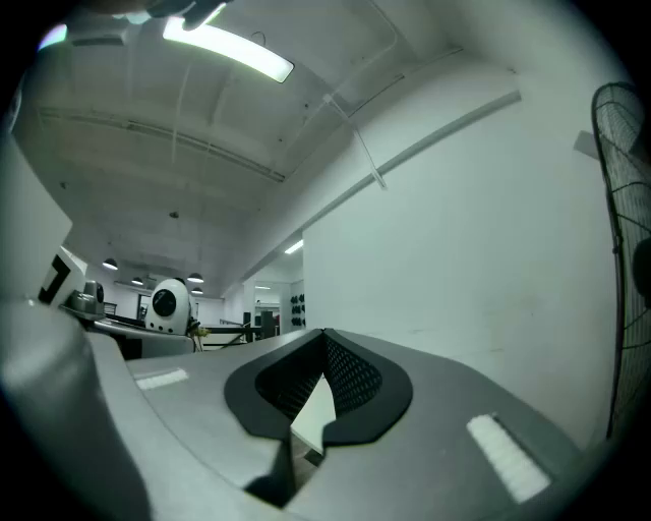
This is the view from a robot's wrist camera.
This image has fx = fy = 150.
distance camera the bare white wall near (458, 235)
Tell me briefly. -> The bare white wall near (458, 235) sits about 2.0 ft away.
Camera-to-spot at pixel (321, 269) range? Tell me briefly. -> About 4.5 ft from the camera.
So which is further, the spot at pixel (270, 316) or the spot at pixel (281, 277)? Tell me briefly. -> The spot at pixel (281, 277), it's more distant.
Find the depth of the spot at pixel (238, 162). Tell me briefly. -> That's 6.6 ft.
